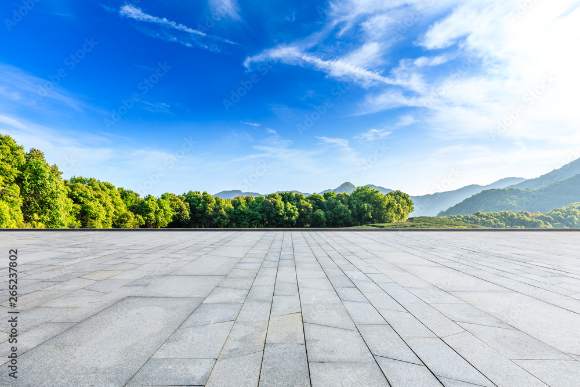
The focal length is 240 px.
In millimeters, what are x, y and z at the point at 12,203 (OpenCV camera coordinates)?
(-29667, 1116, 25906)

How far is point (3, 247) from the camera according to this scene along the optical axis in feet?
30.6

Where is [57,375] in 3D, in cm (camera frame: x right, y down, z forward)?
(-217, 169, 225)

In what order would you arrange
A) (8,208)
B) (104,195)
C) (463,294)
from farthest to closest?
(104,195) > (8,208) > (463,294)

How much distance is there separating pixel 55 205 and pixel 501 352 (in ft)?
134

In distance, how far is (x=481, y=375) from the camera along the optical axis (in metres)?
2.31

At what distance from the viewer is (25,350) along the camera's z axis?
8.69 ft

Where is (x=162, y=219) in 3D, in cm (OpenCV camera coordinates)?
(-2700, 539, 5116)

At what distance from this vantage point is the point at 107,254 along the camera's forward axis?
810 cm

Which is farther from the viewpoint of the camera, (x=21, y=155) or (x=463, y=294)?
(x=21, y=155)

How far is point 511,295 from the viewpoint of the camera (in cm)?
456

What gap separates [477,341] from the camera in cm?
293

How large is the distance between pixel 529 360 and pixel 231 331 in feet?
11.0

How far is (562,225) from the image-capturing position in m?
79.6

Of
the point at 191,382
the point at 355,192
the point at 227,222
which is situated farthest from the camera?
the point at 355,192

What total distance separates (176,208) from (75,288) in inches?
2205

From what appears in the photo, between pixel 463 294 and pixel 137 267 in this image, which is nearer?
pixel 463 294

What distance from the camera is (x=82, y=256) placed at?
767 centimetres

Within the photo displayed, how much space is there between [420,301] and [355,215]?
2350 inches

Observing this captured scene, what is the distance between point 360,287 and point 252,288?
2.20 metres

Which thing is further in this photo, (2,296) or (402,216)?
(402,216)

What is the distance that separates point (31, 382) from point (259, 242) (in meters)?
9.55

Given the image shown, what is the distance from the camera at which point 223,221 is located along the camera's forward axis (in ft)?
185
